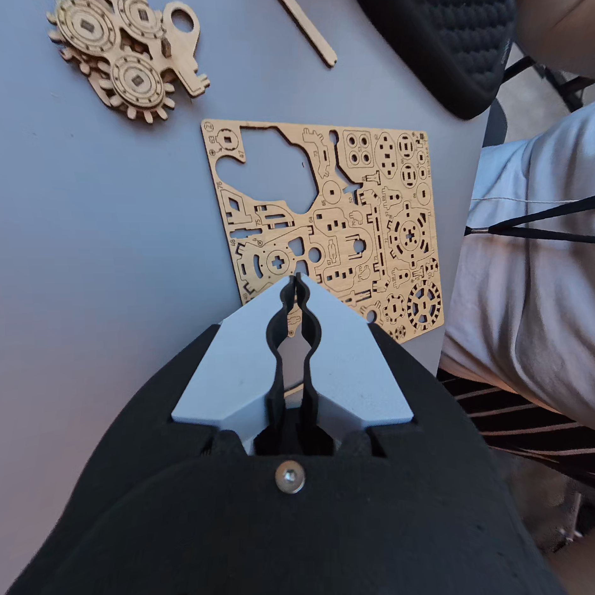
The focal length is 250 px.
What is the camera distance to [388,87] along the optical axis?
19.2cm

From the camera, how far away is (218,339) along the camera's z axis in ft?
0.291

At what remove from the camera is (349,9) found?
0.172 meters

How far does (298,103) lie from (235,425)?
0.595 feet

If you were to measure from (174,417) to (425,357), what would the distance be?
22.6cm

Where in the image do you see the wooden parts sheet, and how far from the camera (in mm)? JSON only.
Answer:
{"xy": [326, 222], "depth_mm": 174}

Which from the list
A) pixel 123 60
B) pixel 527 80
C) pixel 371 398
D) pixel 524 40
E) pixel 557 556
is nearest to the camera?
pixel 371 398

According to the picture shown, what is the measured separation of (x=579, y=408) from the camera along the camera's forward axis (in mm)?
256

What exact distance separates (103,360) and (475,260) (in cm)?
35.0

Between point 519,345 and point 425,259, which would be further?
point 519,345

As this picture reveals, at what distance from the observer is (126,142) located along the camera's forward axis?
12.2 centimetres

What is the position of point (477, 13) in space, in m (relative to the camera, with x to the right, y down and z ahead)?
(0.143, -0.226, 0.205)

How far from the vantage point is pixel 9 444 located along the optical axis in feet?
0.357

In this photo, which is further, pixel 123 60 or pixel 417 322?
pixel 417 322

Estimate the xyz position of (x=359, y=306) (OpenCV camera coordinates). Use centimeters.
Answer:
(4.7, 0.7, 19.1)

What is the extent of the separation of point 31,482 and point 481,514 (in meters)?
0.172

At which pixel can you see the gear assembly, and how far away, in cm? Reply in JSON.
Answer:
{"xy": [125, 58], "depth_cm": 11.0}

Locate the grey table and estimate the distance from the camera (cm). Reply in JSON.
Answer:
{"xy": [109, 225], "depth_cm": 12.1}

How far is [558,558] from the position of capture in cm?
21.3

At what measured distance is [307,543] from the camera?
0.042 m
